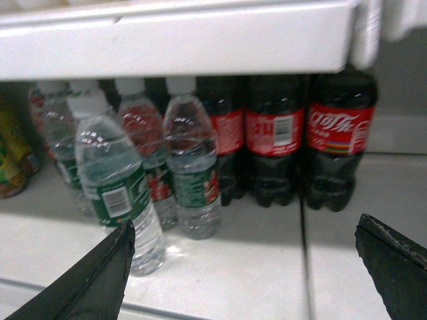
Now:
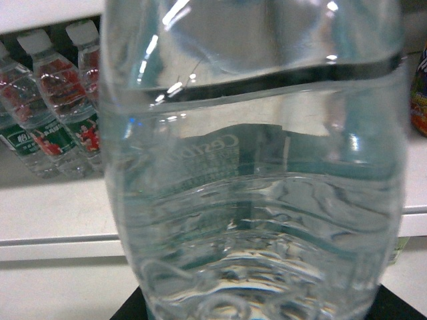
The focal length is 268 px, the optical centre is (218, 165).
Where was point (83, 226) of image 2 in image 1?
hidden
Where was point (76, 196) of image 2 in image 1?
hidden
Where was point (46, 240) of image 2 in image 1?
hidden
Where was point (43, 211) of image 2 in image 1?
[79, 256]
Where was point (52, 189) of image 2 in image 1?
[93, 231]
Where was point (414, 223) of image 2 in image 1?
out of view
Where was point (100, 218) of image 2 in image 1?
[141, 281]
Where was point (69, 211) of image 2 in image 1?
hidden
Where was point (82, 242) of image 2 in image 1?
hidden
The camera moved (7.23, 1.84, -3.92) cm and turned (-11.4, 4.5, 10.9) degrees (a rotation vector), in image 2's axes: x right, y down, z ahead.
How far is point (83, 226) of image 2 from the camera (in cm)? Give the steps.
In image 1: hidden, so can't triangulate
Depth by eye ≈ 38.5 cm
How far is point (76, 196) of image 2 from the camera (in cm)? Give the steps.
In image 1: hidden, so can't triangulate
Depth by eye ≈ 43.5 cm
